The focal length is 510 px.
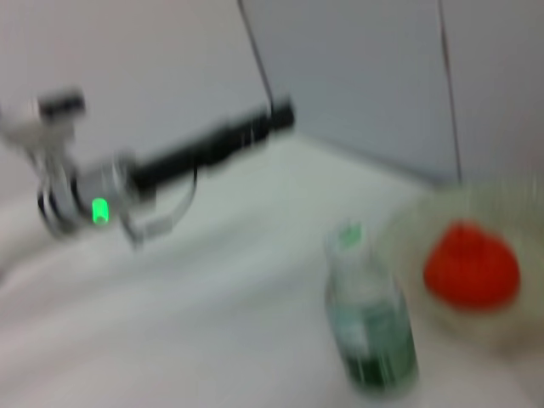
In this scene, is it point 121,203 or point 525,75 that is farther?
point 525,75

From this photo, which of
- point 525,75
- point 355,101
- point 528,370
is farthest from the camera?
point 355,101

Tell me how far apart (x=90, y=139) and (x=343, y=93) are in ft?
1.282

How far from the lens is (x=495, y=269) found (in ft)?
1.504

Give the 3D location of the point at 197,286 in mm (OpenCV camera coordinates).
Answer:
(-96, 98, 617)

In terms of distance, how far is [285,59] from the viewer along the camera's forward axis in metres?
0.826

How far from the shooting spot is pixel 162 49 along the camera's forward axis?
0.803m

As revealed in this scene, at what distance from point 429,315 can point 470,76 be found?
0.256m

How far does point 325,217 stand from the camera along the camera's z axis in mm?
670

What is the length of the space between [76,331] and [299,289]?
270 mm

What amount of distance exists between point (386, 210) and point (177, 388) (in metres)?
0.325

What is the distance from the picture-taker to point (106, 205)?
16.87 inches

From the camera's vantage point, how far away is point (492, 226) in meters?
0.553

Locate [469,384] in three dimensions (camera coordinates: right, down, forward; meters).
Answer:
(0.153, 0.144, 0.415)

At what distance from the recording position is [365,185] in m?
0.710

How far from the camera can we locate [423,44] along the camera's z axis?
1.893ft

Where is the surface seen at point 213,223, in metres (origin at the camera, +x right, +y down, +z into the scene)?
(-0.091, 0.026, 0.732)

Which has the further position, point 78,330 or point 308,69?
point 308,69

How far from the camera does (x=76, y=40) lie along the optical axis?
2.409 ft

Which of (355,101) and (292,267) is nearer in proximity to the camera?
(292,267)

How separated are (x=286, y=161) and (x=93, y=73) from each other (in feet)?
1.046

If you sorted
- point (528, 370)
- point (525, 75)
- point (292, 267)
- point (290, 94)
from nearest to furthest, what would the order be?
point (528, 370)
point (525, 75)
point (292, 267)
point (290, 94)

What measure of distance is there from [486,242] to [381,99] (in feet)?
0.940
